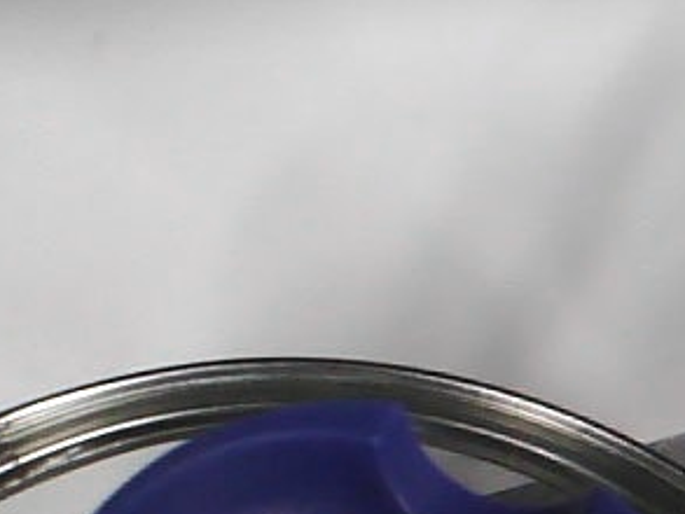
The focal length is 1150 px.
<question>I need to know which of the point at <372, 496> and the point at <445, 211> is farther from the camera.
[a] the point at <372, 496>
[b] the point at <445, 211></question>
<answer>[b] the point at <445, 211></answer>
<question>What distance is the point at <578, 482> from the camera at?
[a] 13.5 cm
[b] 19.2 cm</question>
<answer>[b] 19.2 cm</answer>
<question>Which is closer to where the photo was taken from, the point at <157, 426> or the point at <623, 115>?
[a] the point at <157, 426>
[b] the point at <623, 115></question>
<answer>[a] the point at <157, 426></answer>
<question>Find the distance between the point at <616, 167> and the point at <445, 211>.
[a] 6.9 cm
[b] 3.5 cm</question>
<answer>[a] 6.9 cm</answer>
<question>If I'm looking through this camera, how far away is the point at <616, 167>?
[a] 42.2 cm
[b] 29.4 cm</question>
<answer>[a] 42.2 cm</answer>
